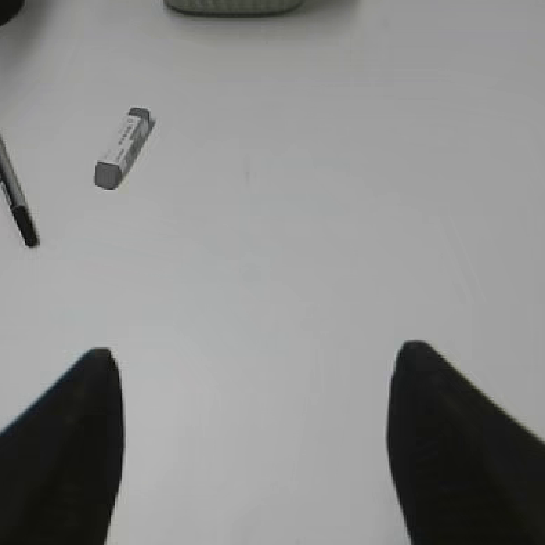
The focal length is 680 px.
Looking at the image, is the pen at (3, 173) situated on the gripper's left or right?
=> Horizontally, the pen at (3, 173) is offset from the gripper to the left.
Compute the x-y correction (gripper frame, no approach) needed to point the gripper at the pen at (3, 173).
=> In the gripper frame, pointing the fingers straight at the pen at (3, 173) calls for a shift of 6.2 inches to the left and 2.4 inches down.
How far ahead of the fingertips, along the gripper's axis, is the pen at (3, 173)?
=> For the fingertips to be even with the pen at (3, 173), the arm must advance 13.0 inches.
